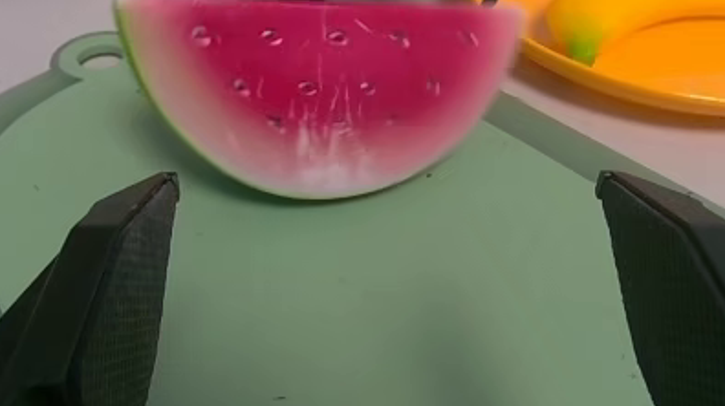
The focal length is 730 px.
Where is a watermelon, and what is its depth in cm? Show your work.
Position in the image: (312, 99)
Edges: (147, 92), (489, 105)
Size in the image = √((489 - 147)² + (105 - 92)²) = 342 px
Physical size ≈ 11.0 cm
Distance from the camera = focal length × physical size / size in the image = 730 × 11.0 / 342 = 23.5 cm
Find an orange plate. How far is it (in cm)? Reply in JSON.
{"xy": [702, 64], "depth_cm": 29.8}
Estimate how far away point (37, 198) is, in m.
0.24
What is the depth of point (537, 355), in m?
0.20
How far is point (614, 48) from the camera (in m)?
0.30
